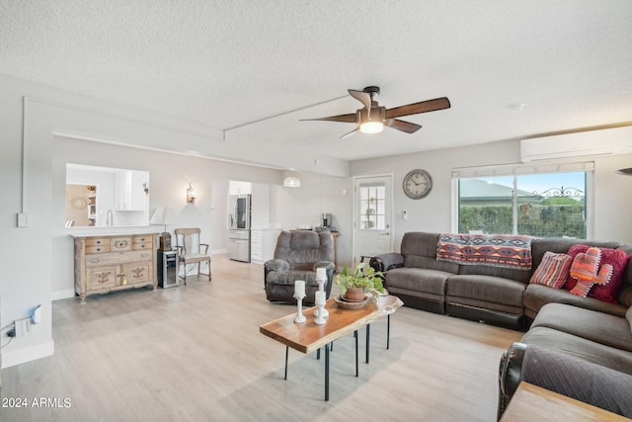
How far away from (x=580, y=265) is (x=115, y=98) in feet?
16.4

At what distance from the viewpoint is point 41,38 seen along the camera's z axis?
196 centimetres

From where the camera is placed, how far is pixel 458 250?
4371mm

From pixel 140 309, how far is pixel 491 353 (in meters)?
4.18

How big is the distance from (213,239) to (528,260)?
7805 mm

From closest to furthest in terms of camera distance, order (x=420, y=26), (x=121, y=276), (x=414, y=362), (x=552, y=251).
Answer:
(x=420, y=26), (x=414, y=362), (x=552, y=251), (x=121, y=276)

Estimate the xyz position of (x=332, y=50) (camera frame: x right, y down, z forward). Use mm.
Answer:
(111, -1091, 2082)

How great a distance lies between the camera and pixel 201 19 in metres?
1.76

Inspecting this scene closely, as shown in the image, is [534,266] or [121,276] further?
[121,276]

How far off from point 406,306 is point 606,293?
2.08 m

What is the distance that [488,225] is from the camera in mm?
4922

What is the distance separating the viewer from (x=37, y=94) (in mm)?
2654

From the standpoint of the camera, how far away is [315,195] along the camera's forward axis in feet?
23.5

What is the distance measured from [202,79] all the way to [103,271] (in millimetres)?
3596

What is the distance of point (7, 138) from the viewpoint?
99.6 inches

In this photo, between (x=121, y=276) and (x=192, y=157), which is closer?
(x=121, y=276)

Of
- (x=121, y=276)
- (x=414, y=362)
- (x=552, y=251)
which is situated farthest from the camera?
(x=121, y=276)

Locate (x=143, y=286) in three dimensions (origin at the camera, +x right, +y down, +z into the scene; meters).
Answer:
(-2.94, 1.28, 5.21)

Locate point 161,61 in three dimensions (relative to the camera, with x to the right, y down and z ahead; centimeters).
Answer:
(-115, -111, 227)

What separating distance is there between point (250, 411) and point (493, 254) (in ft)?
11.7

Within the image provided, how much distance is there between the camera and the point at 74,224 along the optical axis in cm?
518

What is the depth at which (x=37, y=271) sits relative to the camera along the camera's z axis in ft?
8.77

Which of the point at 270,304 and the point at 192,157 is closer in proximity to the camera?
the point at 270,304
